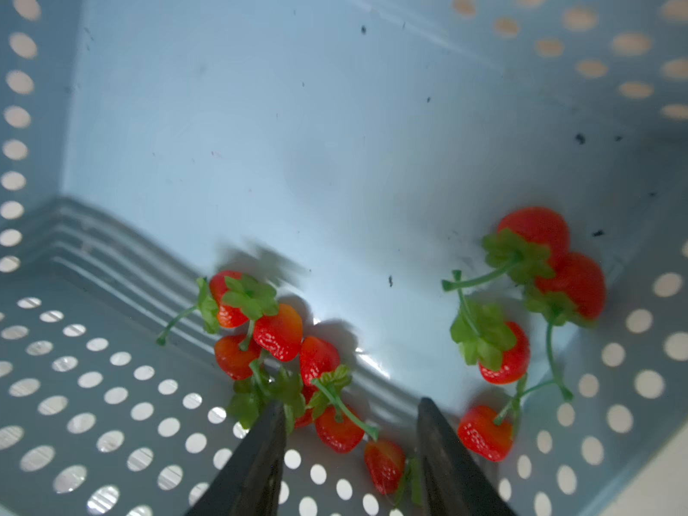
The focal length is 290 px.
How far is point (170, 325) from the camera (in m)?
0.162
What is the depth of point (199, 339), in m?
0.165
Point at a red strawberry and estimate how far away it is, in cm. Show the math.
Position in the image: (385, 459)
Endpoints: (369, 471), (405, 457)
Apparent size = sqrt((405 - 369)^2 + (471 - 457)^2) = 39 px
Physical size ≈ 2.0 cm
Depth = focal length * physical size / apparent size = 290 * 2.0 / 39 = 14.9 cm
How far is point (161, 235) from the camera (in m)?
0.155
